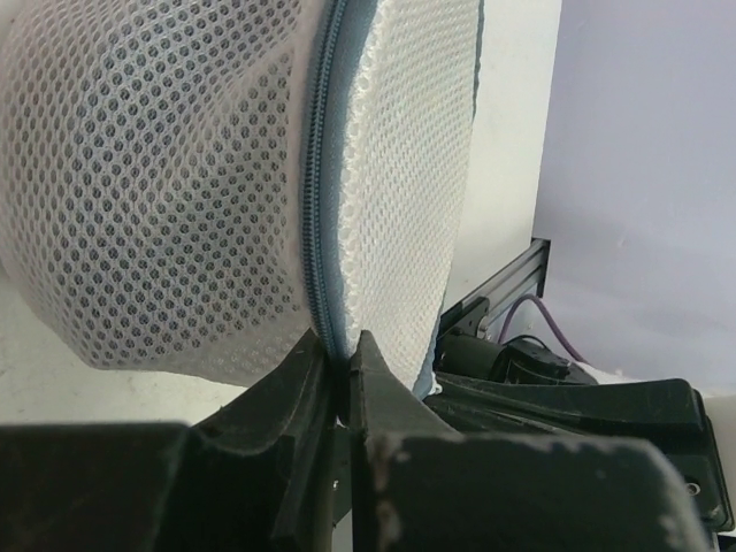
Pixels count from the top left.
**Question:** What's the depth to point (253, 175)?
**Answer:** 129mm

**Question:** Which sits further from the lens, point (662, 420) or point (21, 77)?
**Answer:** Point (662, 420)

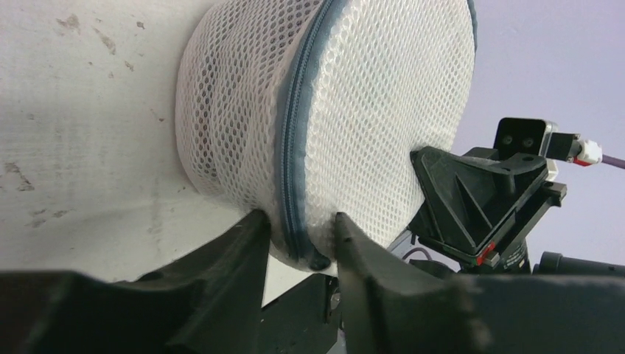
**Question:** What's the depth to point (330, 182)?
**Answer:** 139mm

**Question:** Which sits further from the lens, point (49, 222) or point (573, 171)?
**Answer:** Point (573, 171)

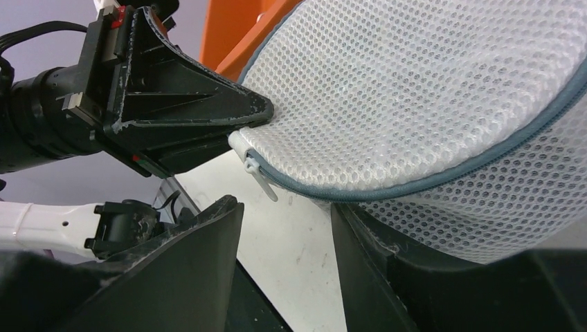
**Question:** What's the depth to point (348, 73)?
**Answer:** 154mm

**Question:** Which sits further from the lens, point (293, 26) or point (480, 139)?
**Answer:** Point (293, 26)

